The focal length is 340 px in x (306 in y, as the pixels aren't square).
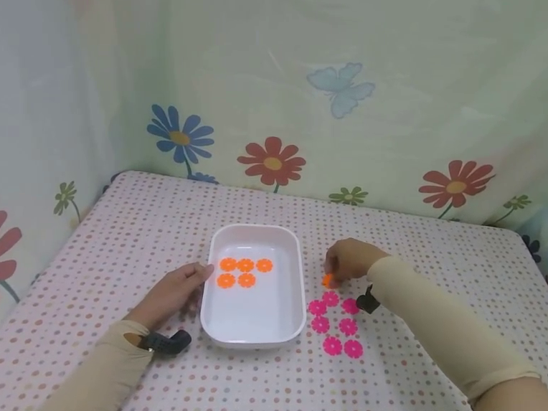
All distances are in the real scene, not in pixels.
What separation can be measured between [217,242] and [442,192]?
0.528 m

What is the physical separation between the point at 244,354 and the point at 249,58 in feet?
1.790

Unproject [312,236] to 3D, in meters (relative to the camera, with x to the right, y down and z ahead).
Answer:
(0.085, 0.077, 0.759)

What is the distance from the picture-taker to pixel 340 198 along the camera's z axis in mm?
836

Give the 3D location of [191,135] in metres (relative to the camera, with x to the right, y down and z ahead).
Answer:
(-0.174, -0.167, 0.731)

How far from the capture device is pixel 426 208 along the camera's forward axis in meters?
0.827

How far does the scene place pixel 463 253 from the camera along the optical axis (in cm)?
76.5

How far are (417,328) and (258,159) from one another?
495mm

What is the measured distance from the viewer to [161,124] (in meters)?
0.746

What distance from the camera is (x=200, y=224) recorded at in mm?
756

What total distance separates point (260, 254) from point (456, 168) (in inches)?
18.68

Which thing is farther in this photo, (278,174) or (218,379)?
(278,174)

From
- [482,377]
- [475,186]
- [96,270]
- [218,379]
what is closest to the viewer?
[482,377]

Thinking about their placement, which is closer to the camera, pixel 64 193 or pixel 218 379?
pixel 218 379

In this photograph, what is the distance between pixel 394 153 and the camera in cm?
71.8

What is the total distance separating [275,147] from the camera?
0.738 metres

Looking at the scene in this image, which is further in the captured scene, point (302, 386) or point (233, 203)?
point (233, 203)

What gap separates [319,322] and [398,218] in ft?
1.205

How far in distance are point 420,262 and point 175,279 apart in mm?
507

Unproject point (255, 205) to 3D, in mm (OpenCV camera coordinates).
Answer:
(-43, -1, 815)

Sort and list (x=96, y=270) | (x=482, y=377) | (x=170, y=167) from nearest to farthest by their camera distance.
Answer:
1. (x=482, y=377)
2. (x=96, y=270)
3. (x=170, y=167)

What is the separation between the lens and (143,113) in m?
0.740

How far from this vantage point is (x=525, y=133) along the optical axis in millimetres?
638
